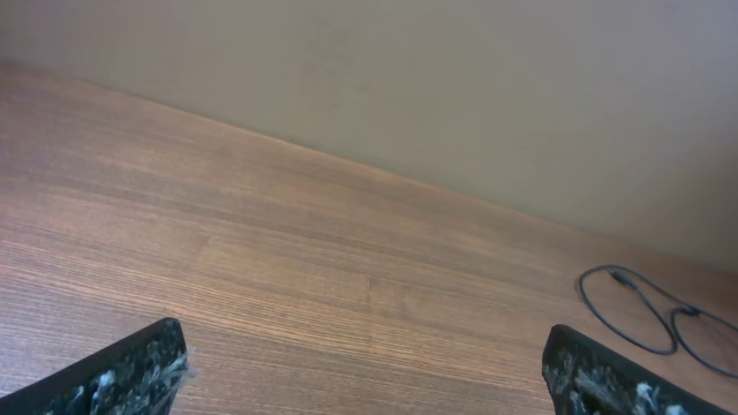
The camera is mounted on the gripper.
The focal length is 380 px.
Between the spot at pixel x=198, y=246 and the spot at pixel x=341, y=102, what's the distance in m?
0.337 meters

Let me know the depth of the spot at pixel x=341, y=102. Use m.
0.590 meters

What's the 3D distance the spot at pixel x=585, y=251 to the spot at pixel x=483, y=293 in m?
0.308 meters

